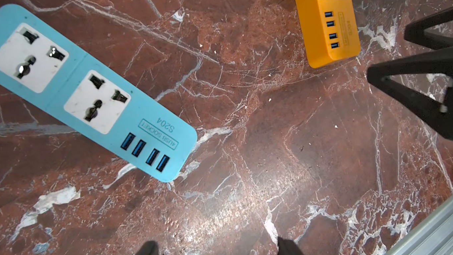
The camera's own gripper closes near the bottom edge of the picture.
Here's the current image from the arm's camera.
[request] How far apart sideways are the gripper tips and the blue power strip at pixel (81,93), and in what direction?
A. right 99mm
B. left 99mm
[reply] B. left 99mm
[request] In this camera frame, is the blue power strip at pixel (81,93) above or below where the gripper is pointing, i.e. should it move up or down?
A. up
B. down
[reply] A. up
